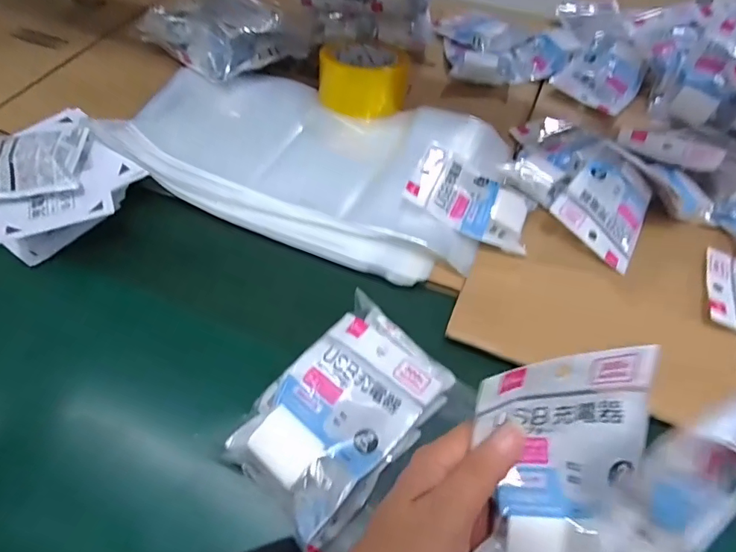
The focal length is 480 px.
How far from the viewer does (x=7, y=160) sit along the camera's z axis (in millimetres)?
461

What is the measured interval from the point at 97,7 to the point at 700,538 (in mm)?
926

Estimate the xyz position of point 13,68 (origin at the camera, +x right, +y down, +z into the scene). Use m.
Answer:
(-0.543, -0.319, 0.736)

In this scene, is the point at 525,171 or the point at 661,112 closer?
the point at 525,171

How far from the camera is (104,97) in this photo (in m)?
0.740

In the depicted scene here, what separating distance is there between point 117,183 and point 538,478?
46.3 centimetres

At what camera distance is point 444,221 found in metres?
0.467

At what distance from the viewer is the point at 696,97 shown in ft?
1.917

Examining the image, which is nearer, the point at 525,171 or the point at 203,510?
the point at 203,510

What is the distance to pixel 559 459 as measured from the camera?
25.4cm

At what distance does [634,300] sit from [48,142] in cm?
57.4

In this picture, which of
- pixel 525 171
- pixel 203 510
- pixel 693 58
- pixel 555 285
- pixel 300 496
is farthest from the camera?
pixel 693 58

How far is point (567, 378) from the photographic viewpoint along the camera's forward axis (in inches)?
9.58

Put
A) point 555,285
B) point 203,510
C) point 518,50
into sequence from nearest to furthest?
point 203,510
point 555,285
point 518,50

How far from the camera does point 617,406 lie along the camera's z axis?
0.827 feet

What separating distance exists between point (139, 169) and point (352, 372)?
32.8cm

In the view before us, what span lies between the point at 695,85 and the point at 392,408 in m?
0.563

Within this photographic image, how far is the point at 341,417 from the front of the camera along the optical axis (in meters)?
0.333

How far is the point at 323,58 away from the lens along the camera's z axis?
56.5 cm

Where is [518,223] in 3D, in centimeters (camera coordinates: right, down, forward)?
(15.1, -5.3, 47.9)

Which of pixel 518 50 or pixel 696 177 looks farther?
pixel 518 50

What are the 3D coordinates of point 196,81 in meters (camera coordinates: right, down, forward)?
(-0.215, -0.243, 0.601)

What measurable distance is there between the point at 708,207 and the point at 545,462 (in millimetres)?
400
